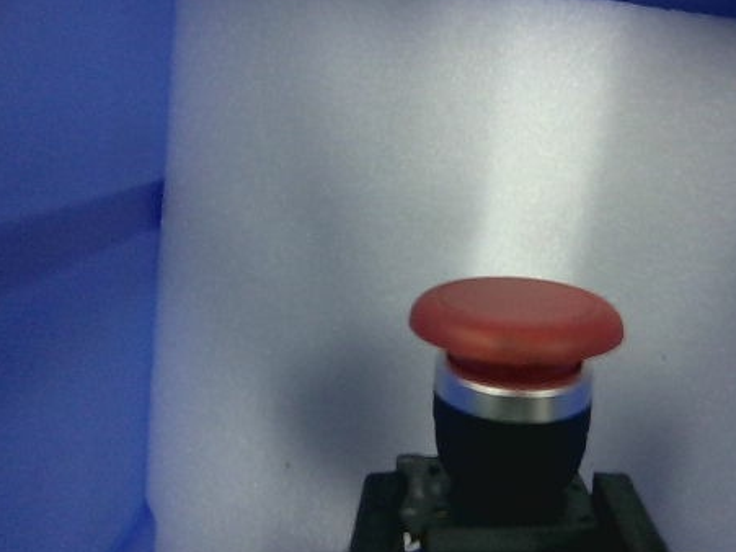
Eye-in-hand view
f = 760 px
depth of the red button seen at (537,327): 6 inches
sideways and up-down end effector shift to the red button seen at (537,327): 0 inches right, then 2 inches up
